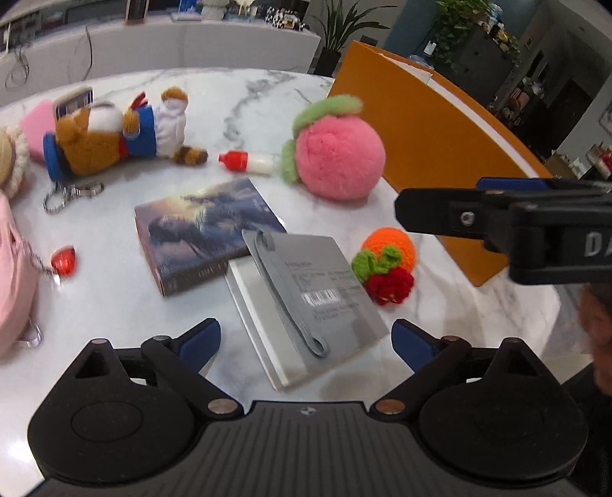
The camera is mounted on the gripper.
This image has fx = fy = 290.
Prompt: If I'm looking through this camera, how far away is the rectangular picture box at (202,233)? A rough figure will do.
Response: Approximately 7 inches.

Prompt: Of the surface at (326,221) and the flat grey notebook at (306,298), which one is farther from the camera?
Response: It would be the surface at (326,221).

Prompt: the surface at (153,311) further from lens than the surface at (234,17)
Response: No

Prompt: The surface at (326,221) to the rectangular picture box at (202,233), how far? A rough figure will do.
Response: Around 4 inches.

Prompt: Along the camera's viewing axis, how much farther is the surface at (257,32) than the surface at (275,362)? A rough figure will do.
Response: Roughly 37 inches.

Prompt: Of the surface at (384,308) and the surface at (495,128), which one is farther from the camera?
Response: The surface at (495,128) sits farther back.

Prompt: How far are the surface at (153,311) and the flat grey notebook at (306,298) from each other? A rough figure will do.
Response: My estimate is 4 inches.

